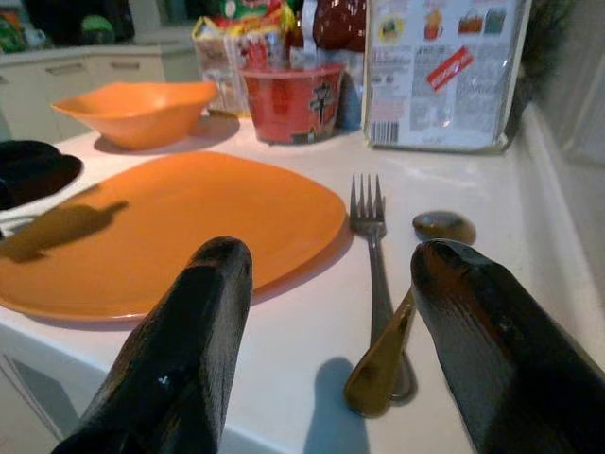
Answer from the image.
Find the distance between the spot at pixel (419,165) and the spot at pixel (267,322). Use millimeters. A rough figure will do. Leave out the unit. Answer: 245
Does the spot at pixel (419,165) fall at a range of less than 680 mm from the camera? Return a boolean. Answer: true
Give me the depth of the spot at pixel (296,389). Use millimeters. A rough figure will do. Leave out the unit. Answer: 165
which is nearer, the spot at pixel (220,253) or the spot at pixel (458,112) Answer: spot at pixel (220,253)
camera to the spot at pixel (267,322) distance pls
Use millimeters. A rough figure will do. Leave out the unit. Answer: 201
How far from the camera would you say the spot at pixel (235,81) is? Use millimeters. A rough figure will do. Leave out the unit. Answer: 552
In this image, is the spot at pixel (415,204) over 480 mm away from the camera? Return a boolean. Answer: false
